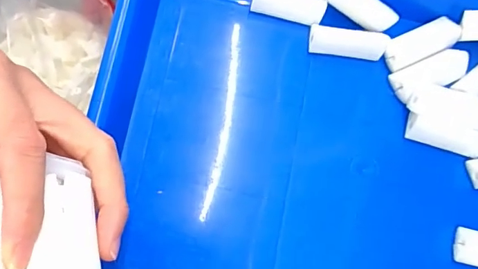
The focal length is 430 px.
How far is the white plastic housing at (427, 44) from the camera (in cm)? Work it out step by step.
Edges: (385, 60), (460, 26)
Actual size ~ 5.2 cm
Apparent size = sqrt((460 - 385)**2 + (60 - 26)**2) = 82 px
Distance from the camera = focal length * actual size / apparent size = 430 * 5.2 / 82 = 27.3 cm
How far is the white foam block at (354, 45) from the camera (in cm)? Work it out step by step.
Edges: (308, 38), (386, 48)
Actual size ~ 4.9 cm
Apparent size = sqrt((386 - 308)**2 + (48 - 38)**2) = 79 px
Distance from the camera = focal length * actual size / apparent size = 430 * 4.9 / 79 = 26.7 cm
